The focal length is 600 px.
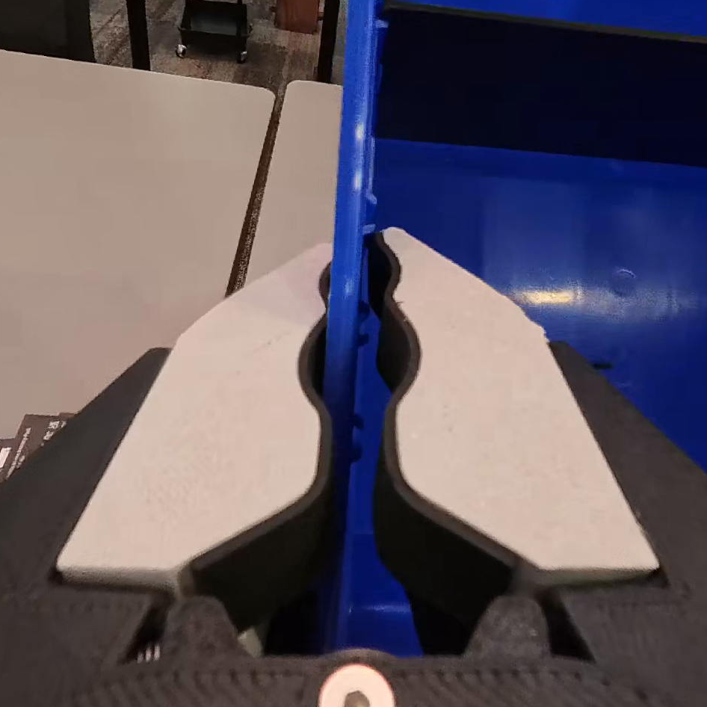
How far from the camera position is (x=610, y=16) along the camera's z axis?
0.673 feet

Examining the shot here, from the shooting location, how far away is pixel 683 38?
139mm

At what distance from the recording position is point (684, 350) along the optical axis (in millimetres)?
200

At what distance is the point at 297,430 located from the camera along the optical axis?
0.265 feet

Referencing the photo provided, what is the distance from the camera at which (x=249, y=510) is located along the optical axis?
0.071 m

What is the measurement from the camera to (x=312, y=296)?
0.104 meters

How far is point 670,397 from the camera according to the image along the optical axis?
0.199 metres

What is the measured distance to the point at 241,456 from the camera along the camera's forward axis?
78 mm
